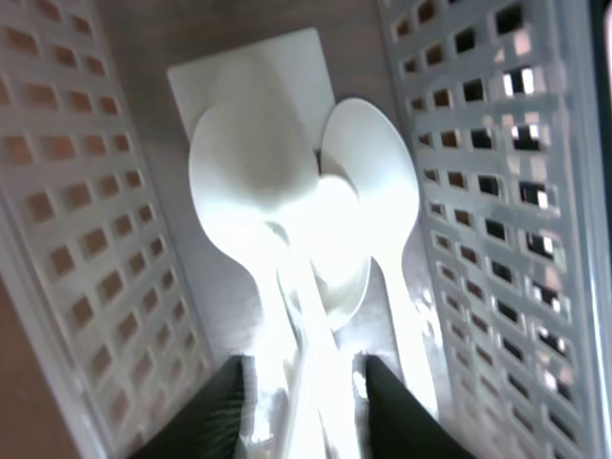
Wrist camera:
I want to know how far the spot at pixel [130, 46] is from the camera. 15.6 centimeters
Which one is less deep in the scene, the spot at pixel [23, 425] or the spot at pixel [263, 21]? The spot at pixel [263, 21]
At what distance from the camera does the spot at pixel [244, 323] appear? 18.4 centimeters
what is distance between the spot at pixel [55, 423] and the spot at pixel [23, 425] 1.4 centimeters
